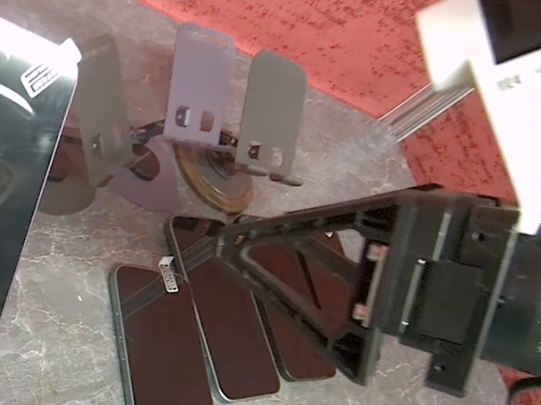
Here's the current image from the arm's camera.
Input: Checking: how far is the spot at (316, 194) from my camera right now? Tell me briefly.
Output: The spot at (316, 194) sits 67.1 centimeters from the camera.
Input: Compare the depth of the spot at (469, 70) and the spot at (353, 73). Which is farther? Answer in a sentence.
Output: Of the two, the spot at (469, 70) and the spot at (353, 73), the farther is the spot at (353, 73).
Input: am i right that the spot at (297, 56) is further from camera than the spot at (251, 346)
(yes/no)
Output: Yes.
Input: Please report the distance between the lens and the spot at (8, 359). Answer in a sentence.
Output: From the viewpoint of this photo, the spot at (8, 359) is 27.8 centimeters away.
